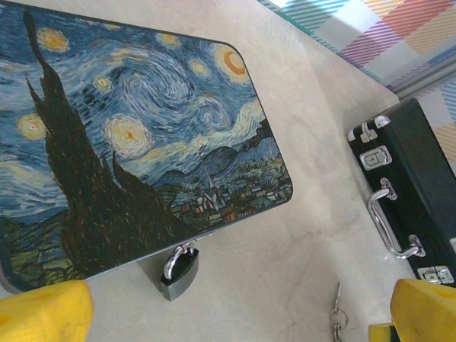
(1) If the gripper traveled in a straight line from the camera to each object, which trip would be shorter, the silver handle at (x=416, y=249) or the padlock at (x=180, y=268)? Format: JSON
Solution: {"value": "the padlock"}
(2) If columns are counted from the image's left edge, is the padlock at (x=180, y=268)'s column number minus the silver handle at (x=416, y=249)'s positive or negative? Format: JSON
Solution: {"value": "negative"}
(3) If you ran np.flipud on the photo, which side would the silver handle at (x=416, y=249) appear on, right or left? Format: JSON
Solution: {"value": "right"}
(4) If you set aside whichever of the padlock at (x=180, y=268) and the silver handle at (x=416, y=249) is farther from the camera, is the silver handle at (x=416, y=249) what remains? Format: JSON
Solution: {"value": "no"}
